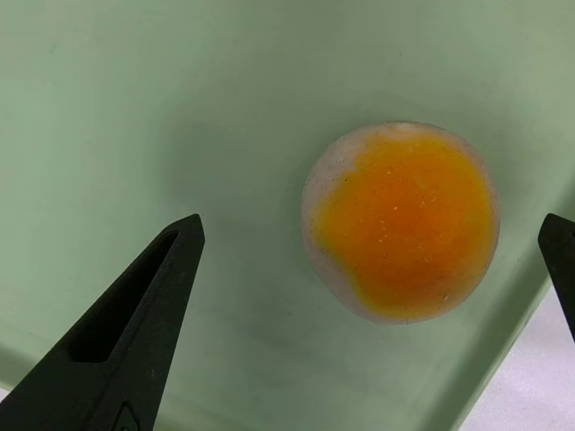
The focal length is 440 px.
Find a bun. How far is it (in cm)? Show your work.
Pixel: (399, 221)
Opposite edges: (394, 122), (405, 322)
Size in the image = √((405 − 394)² + (322 − 122)²) = 200 px
Physical size ≈ 5.9 cm
Depth = focal length × physical size / size in the image = 440 × 5.9 / 200 = 13.0 cm
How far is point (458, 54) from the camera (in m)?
0.145
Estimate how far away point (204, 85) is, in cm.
15.0
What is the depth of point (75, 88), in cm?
15.2
